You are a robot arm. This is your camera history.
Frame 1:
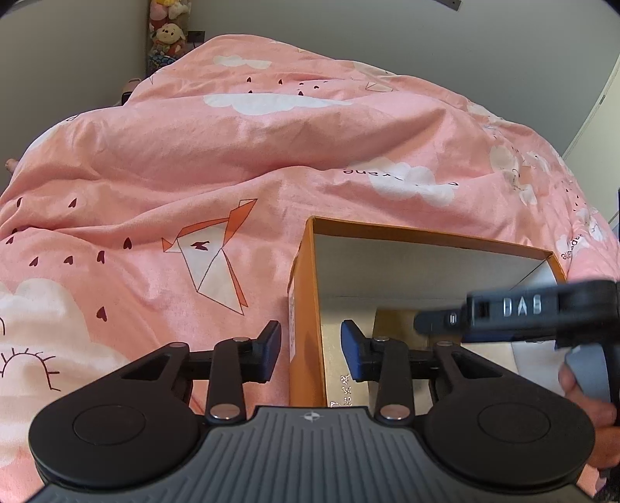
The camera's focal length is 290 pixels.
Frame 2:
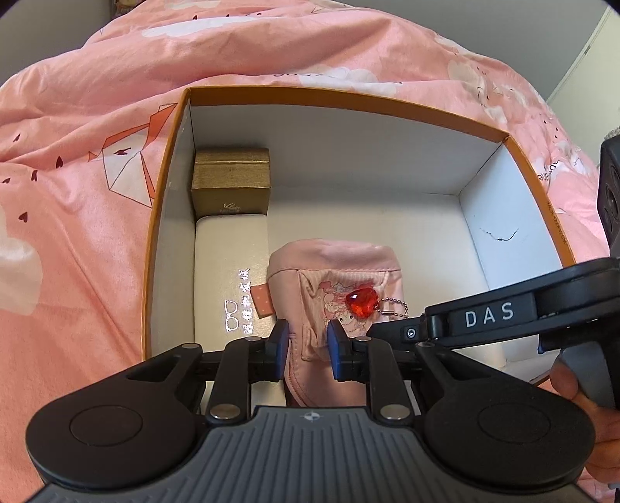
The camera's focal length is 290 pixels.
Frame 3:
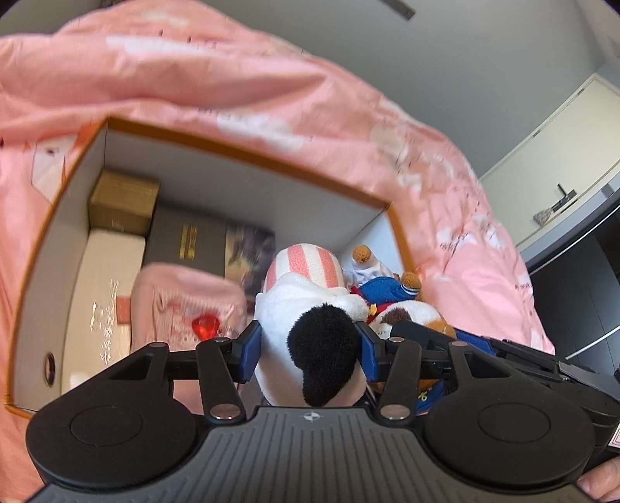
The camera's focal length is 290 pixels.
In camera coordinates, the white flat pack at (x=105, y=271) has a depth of 19 centimetres.
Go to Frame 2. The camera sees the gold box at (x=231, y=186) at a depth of 20 centimetres.
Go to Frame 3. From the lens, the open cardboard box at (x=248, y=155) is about 23 centimetres away.
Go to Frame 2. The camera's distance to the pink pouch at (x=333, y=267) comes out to 18 centimetres.
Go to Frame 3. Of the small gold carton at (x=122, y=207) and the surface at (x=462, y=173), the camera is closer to the small gold carton at (x=122, y=207).
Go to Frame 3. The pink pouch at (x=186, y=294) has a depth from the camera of 20 centimetres.
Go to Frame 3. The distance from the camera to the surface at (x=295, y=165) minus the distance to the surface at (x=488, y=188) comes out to -195 centimetres.
